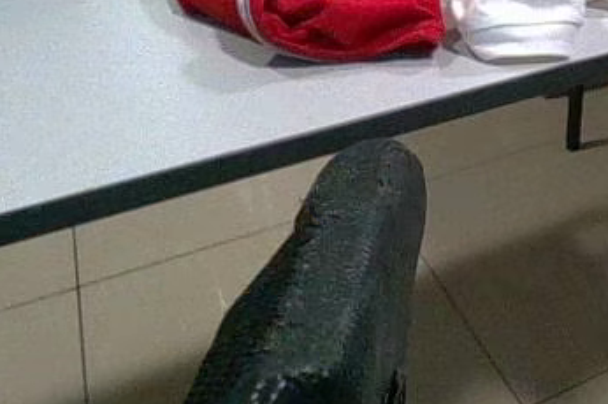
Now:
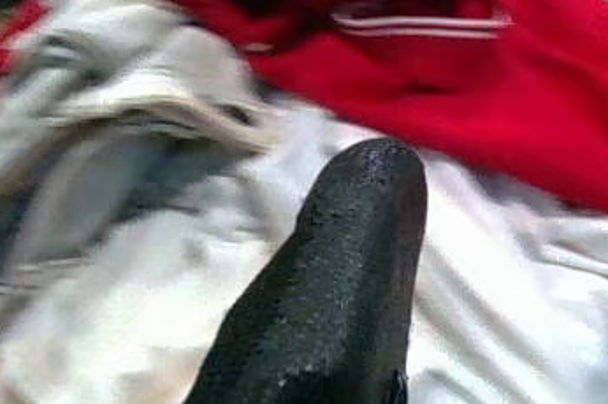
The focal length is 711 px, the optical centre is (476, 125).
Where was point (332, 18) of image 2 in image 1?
out of view
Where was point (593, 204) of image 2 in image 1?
out of view
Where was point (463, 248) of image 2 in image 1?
out of view
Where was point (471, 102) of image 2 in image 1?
out of view
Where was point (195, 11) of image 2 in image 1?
out of view
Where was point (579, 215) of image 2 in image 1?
out of view
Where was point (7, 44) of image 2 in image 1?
out of view
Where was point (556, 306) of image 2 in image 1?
out of view
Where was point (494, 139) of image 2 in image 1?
out of view
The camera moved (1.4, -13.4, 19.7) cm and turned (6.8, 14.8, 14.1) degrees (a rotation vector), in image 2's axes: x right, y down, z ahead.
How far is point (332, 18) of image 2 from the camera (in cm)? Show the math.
Same point in image 1: out of view, so can't triangulate
Depth: about 36.3 cm
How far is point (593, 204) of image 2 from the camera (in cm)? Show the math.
Same point in image 1: out of view, so can't triangulate
Depth: about 32.1 cm
